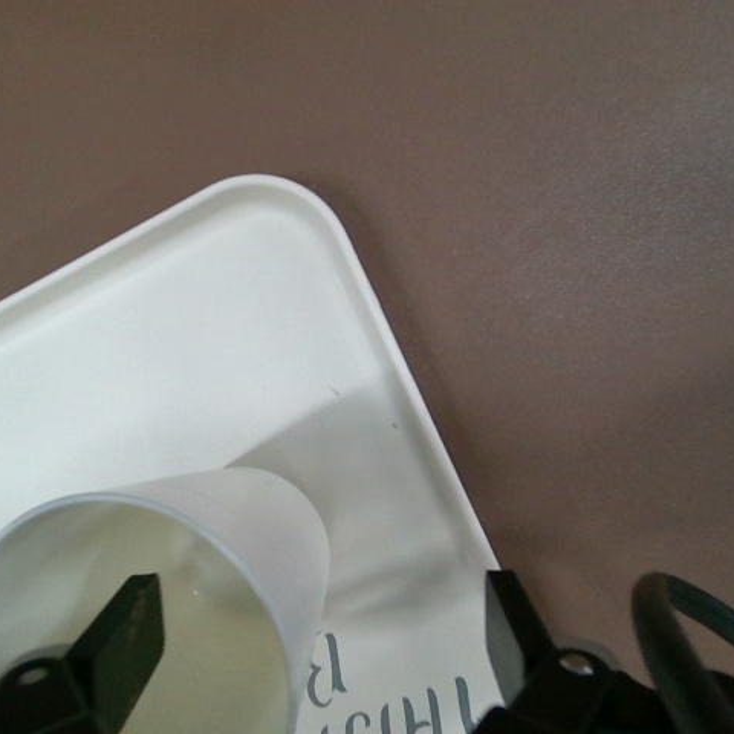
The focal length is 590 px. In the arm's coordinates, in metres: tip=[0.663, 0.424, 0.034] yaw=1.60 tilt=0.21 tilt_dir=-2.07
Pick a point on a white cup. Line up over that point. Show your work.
White cup: at (233, 539)
Going straight down, the gripper lands at: (322, 584)
Offset right in the image ≈ -0.011 m
Offset up in the image ≈ 0.023 m
Image right, in the arm's axes = (cos(yaw), sin(yaw)) = (cos(1.60), sin(1.60)) = (-0.029, 1.000)
Image up, in the arm's axes = (-sin(yaw), cos(yaw)) = (-1.000, -0.029)
Move = offset right × image right + offset up × image up = -0.011 × (-0.029, 1.000) + 0.023 × (-1.000, -0.029) = (-0.023, -0.012) m
Goal = tip + move = (0.663, 0.424) + (-0.023, -0.012) = (0.640, 0.412) m
Distance to move = √((-0.023)² + (-0.012)²) = 0.026 m
Already lined up (within 0.02 m)? 0.026 ≥ 0.02, so no
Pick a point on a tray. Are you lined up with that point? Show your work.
Tray: at (220, 337)
Going straight down, the gripper lands at: (322, 584)
Offset right in the image ≈ -0.043 m
Offset up in the image ≈ 0.071 m
Image right, in the arm's axes = (cos(yaw), sin(yaw)) = (cos(1.60), sin(1.60)) = (-0.029, 1.000)
Image up, in the arm's axes = (-sin(yaw), cos(yaw)) = (-1.000, -0.029)
Move = offset right × image right + offset up × image up = -0.043 × (-0.029, 1.000) + 0.071 × (-1.000, -0.029) = (-0.070, -0.045) m
Goal = tip + move = (0.663, 0.424) + (-0.070, -0.045) = (0.593, 0.379) m
Distance to move = √((-0.070)² + (-0.045)²) = 0.083 m
Lined up (within 0.02 m)? 0.083 ≥ 0.02, so no
